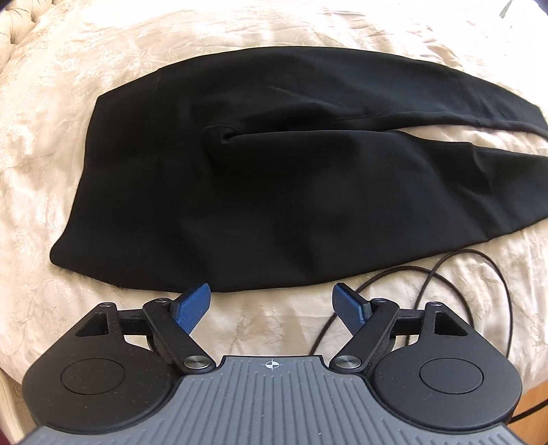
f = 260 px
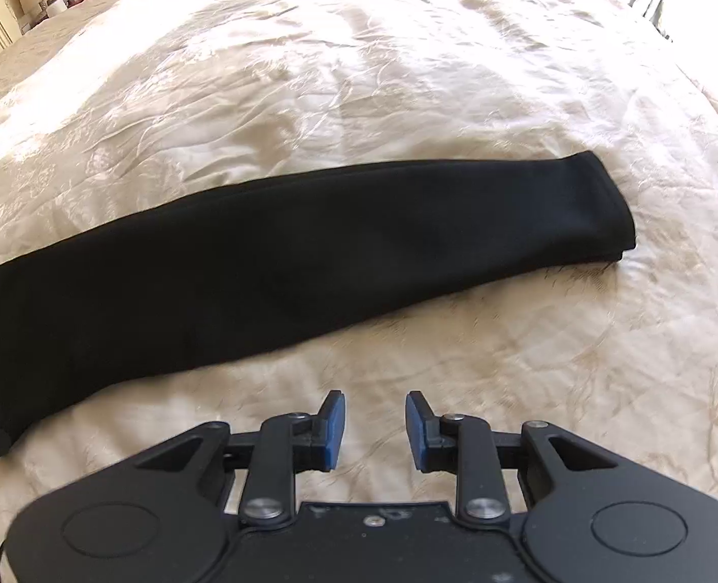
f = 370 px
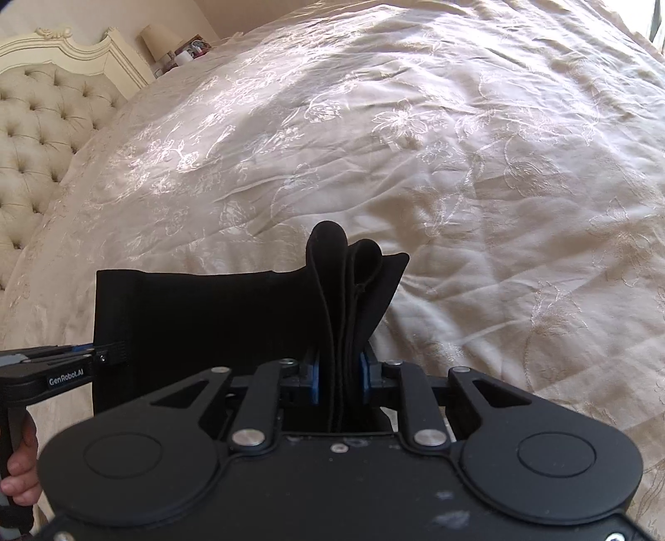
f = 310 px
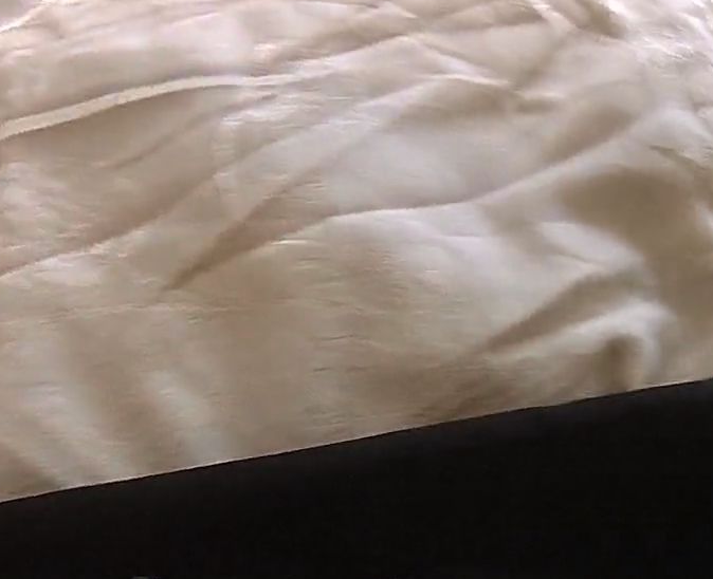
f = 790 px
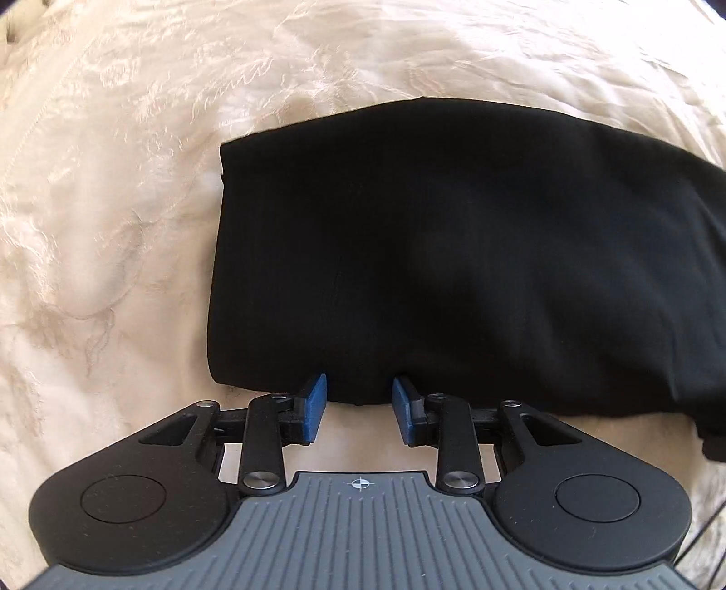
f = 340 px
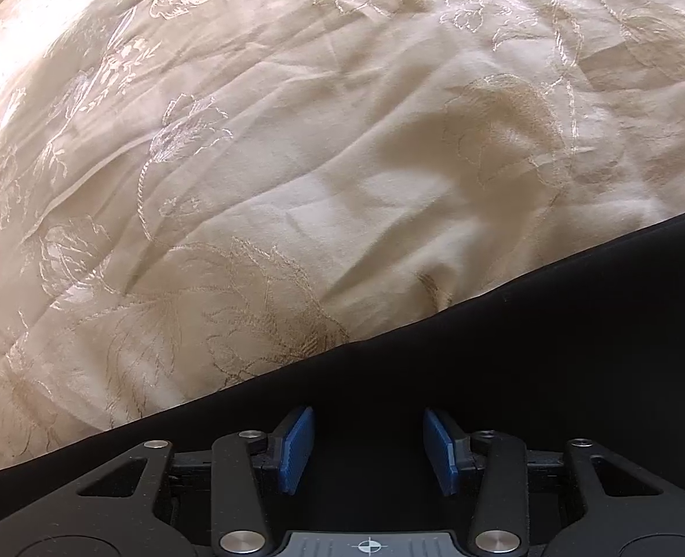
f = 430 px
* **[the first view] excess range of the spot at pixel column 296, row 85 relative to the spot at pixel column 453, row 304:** 5.8 cm.
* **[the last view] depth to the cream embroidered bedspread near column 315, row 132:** 17.3 cm.
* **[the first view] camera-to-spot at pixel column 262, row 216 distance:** 20.2 cm.
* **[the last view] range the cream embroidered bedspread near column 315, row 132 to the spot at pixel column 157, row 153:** 8.5 cm.
